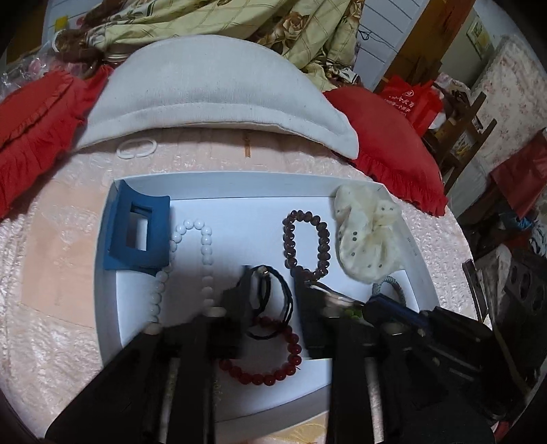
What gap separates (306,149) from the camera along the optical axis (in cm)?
30.6

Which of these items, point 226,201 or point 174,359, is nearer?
point 174,359

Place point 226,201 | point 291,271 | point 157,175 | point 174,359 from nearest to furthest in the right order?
point 174,359
point 157,175
point 291,271
point 226,201

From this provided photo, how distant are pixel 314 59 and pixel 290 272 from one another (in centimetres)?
89.2

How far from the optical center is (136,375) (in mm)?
42

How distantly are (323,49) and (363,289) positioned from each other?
0.90 metres

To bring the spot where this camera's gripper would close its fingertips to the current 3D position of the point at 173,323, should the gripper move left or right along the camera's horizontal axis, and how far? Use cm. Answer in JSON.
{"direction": "left", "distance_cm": 7.3}

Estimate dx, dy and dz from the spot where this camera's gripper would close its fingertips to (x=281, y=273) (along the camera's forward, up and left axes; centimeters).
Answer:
(5.7, -1.1, -1.1)

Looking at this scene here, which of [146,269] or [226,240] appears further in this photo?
[226,240]

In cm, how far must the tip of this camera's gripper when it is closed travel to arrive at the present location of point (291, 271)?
6.3

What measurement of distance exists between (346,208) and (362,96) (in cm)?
35.1

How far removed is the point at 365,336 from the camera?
0.230 feet

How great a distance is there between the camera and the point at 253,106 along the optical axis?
0.730ft

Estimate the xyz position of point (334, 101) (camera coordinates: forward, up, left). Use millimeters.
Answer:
(410, 282, -147)

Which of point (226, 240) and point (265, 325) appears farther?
point (226, 240)

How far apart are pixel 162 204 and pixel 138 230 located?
0.04 m

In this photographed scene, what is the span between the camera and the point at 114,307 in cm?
11.9

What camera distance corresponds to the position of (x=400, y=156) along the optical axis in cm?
34.2

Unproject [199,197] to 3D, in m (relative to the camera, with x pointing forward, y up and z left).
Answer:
(0.200, 0.026, 0.071)

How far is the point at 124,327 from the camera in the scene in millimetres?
118

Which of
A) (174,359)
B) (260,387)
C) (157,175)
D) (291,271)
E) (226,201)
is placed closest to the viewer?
(174,359)

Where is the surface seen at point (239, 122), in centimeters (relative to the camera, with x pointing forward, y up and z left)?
(22.3, 11.8, 3.6)

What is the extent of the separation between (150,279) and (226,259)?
69 mm

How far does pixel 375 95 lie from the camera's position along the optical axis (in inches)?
16.43

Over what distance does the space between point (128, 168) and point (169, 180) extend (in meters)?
0.08

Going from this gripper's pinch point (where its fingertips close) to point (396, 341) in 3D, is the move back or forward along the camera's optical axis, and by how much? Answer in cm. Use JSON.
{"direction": "back", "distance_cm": 6.8}

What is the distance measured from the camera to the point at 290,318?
165mm
